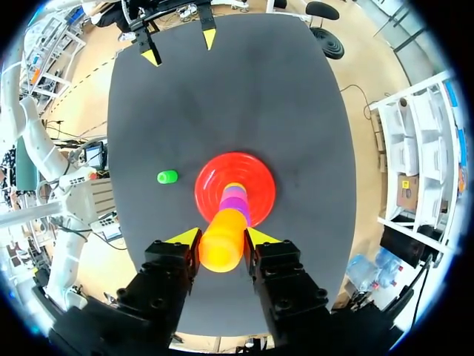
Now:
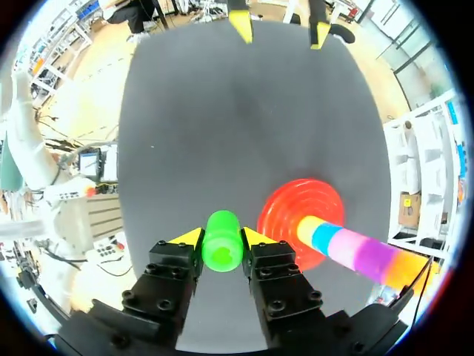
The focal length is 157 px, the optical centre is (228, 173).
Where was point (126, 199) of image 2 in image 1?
[114, 178]
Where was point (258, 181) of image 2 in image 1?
[193, 157]
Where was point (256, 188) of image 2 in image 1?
[192, 162]
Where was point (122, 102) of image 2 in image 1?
[107, 109]
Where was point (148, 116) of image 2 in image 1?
[124, 118]
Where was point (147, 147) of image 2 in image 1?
[124, 140]
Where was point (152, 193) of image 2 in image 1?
[130, 171]
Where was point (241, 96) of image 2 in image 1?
[183, 94]
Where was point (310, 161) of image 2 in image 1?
[237, 138]
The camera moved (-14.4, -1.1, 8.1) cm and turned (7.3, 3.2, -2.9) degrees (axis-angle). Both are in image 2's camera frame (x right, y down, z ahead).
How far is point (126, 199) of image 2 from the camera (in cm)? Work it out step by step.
In image 1: (114, 178)
Lens distortion: too large to triangulate
Estimated depth ≈ 26.4 cm
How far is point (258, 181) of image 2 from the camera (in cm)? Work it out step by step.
In image 1: (193, 157)
Lens distortion: small
Corrected for the turn = (193, 157) rotated by (-7.3, -3.2, 2.9) degrees = (184, 175)
Disparity in x = 184 - 258 = -74 px
Pixels from centre = 184 - 228 = -44 px
Depth = (focal length × move right - pixels from centre × move ahead) / disparity = (157 × (-14.4) - (-44) × 8.1) / (-74) = (-2260.8 - (-356.4)) / (-74) = -1904.4 / (-74) = 25.7 cm
